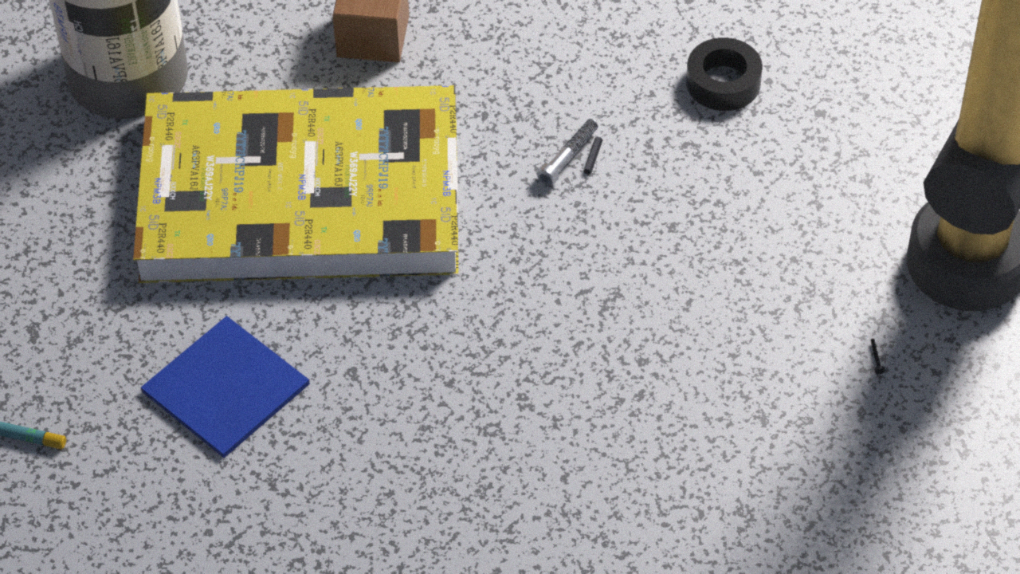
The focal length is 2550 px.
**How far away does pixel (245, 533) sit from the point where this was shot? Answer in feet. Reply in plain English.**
I'd say 5.3 feet.

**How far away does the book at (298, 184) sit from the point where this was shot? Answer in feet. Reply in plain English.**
I'd say 5.8 feet.

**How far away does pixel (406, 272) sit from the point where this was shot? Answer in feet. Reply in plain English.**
I'd say 5.7 feet.

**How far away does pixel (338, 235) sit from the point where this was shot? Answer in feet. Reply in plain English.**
I'd say 5.7 feet.

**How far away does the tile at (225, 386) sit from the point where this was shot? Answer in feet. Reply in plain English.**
I'd say 5.5 feet.

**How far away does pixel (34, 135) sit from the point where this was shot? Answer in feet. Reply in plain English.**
I'd say 6.0 feet.

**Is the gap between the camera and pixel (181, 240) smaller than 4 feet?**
No.

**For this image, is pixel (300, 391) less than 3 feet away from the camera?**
No.

